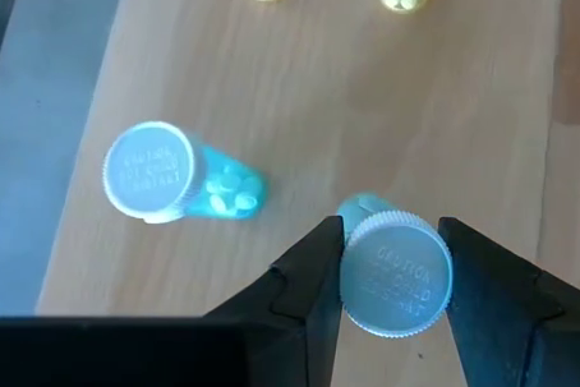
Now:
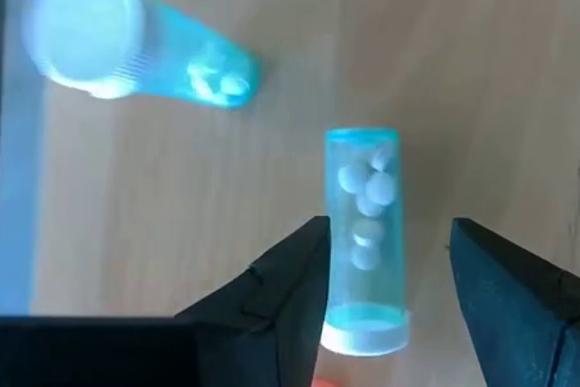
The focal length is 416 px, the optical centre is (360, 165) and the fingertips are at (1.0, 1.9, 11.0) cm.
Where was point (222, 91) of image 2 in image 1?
[235, 207]
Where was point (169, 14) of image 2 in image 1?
[209, 154]
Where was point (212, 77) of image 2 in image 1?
[228, 195]
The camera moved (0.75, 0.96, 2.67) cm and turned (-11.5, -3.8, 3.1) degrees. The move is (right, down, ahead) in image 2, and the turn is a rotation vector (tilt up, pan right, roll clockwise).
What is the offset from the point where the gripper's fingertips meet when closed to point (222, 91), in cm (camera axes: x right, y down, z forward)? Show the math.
Same point in image 1: (235, 207)
Lens distortion: small
Corrected for the turn = (235, 207) rotated by (11.5, 3.8, -3.1) degrees = (265, 129)
Parallax in x = 265 - 222 = 43 px
Pixels from centre = 265 - 360 = -95 px
Depth = (focal length × move right - pixels from centre × move ahead) / parallax = (416 × 0.75 - (-95) × 2.67) / 43 = (312 - (-253.65)) / 43 = 565.65 / 43 = 13.2 cm
Right of the camera = (x - centre x) × depth / focal length = (222 - 360) × 13.2 / 416 = -4.4 cm
Down from the camera = (y - centre y) × depth / focal length = (91 - 165) × 13.2 / 416 = -2.3 cm
Offset = (right, down, depth) - fingertips = (-4.4, -2.3, 13.2) - (1.0, 1.9, 11.0) = (-5.4, -4.2, 2.2) cm
If I closed now, would that point be between the fingertips? no
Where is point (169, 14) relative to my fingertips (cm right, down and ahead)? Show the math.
Same point in image 1: (209, 154)
Lens distortion: small
Corrected for the turn = (209, 154) rotated by (11.5, 3.8, -3.1) degrees = (234, 78)
Parallax in x = 234 - 169 = 65 px
Pixels from centre = 234 - 360 = -126 px
Depth = (focal length × move right - pixels from centre × move ahead) / parallax = (416 × 0.75 - (-126) × 2.67) / 65 = (312 - (-336.42)) / 65 = 648.42 / 65 = 10.0 cm
Right of the camera = (x - centre x) × depth / focal length = (169 - 360) × 10.0 / 416 = -4.6 cm
Down from the camera = (y - centre y) × depth / focal length = (14 - 165) × 10.0 / 416 = -3.6 cm
Offset = (right, down, depth) - fingertips = (-4.6, -3.6, 10.0) - (1.0, 1.9, 11.0) = (-5.6, -5.5, -1.0) cm
If I closed now, would that point be between the fingertips? no
